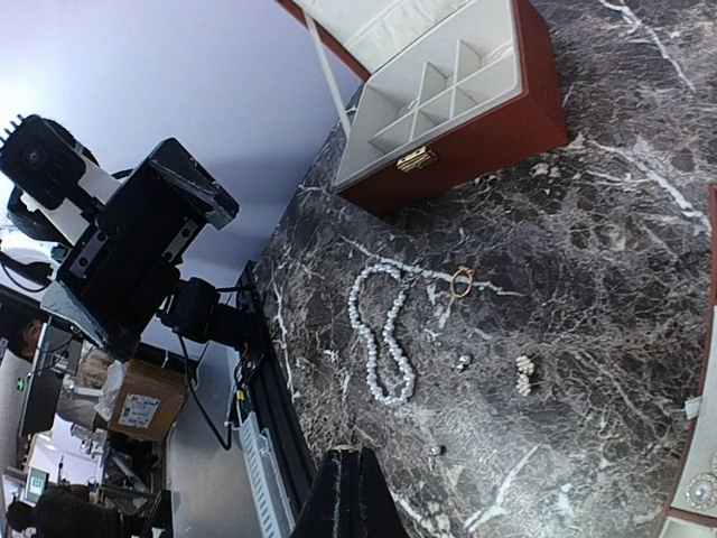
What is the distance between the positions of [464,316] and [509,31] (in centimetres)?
29.5

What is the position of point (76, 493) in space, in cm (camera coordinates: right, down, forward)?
(-209.5, 172.6, 209.7)

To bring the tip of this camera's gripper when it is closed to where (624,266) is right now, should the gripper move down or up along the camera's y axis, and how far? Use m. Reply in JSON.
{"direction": "up", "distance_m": 0.054}

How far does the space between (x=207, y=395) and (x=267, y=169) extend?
0.450 m

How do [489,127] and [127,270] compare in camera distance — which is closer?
[127,270]

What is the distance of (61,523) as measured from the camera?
162.4cm

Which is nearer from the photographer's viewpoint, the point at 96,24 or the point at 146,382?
the point at 96,24

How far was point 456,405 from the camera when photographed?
0.243m

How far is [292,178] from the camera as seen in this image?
28.98 inches

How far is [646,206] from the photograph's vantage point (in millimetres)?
176

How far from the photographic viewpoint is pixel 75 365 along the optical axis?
81.3 cm

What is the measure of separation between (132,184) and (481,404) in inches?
10.06

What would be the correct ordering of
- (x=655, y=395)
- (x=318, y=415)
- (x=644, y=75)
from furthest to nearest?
(x=318, y=415) → (x=644, y=75) → (x=655, y=395)

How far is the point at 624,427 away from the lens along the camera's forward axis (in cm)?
14.7

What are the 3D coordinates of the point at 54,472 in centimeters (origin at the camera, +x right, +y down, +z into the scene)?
(-245.6, 169.2, 224.2)

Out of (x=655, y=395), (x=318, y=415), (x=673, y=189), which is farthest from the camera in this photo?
(x=318, y=415)

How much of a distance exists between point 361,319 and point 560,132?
246mm

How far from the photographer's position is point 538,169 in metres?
0.257

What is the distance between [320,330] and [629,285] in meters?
0.323

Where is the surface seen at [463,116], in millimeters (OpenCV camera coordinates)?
(83, -111, 254)

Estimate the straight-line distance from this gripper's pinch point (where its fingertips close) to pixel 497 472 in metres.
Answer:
0.152

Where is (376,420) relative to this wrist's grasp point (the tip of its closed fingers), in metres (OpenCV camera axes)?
(0.023, 0.073, 0.207)

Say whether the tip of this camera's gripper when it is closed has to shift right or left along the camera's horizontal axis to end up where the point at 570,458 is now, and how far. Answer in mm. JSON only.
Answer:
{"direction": "right", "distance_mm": 118}

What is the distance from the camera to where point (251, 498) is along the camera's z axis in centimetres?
40.6

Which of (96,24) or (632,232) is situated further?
(96,24)

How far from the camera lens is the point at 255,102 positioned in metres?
0.659

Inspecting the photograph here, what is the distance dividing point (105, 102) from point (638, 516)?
838 millimetres
